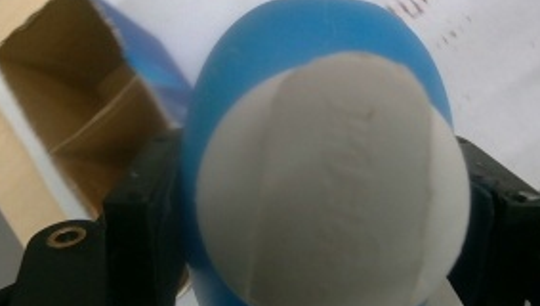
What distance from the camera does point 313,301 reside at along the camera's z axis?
0.07 m

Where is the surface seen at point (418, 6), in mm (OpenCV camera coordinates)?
(161, -158, 444)

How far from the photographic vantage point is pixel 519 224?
75mm

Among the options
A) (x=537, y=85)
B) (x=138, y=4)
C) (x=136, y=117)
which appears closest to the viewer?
(x=136, y=117)

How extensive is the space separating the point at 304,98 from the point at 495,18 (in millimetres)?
454

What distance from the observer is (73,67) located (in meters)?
0.43

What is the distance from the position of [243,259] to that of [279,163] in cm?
1.8

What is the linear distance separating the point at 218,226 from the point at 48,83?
1.284 feet

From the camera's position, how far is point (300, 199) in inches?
2.68

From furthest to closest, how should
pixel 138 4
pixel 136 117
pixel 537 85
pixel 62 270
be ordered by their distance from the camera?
pixel 138 4
pixel 537 85
pixel 136 117
pixel 62 270

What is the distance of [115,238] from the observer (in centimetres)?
7.3

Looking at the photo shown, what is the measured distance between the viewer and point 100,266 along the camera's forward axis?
6.5 cm

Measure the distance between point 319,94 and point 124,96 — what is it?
0.947 feet

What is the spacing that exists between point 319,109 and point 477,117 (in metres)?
0.43

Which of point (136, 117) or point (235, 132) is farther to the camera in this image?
point (136, 117)

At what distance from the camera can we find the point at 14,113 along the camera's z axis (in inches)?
20.67

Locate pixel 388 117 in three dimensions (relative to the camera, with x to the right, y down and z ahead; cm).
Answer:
(1.9, -0.6, 6.6)

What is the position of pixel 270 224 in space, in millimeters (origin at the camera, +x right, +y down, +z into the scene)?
(0, 12, 69)

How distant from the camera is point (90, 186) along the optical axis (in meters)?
0.35

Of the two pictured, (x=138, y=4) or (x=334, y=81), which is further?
(x=138, y=4)

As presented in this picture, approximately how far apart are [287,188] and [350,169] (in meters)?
0.01

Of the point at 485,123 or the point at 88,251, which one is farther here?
the point at 485,123

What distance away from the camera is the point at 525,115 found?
43.1 cm
